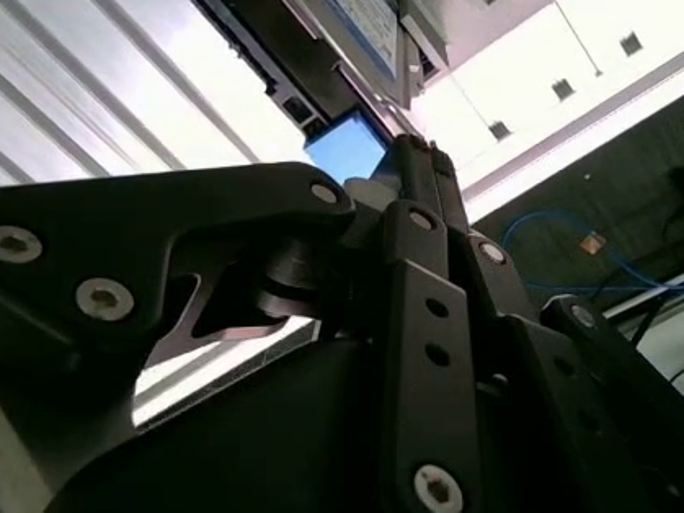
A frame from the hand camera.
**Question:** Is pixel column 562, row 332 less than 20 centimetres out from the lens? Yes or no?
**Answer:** yes

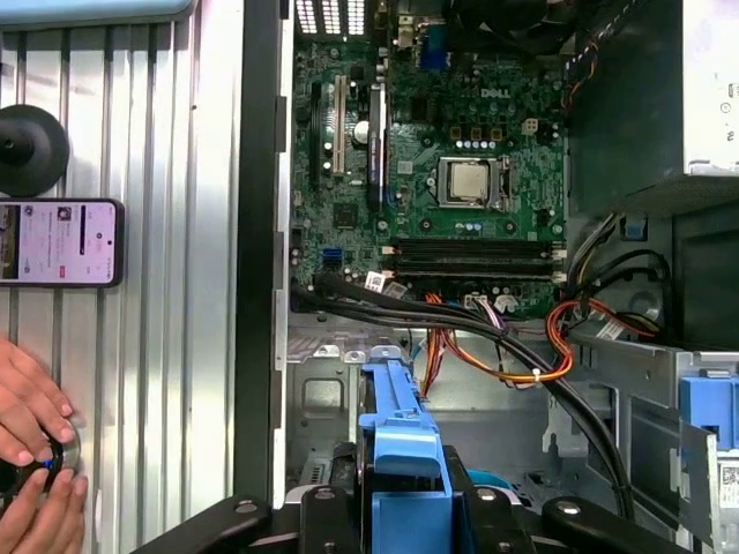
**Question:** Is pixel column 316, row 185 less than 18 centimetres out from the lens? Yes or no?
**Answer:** no

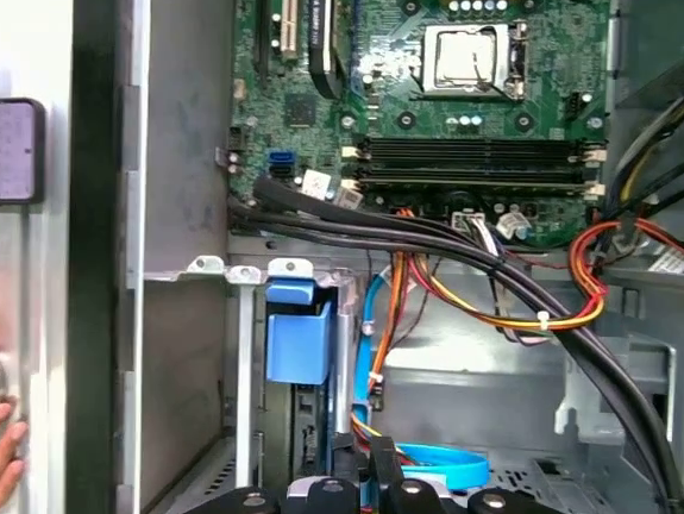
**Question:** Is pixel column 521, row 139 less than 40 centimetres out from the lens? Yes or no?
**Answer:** yes

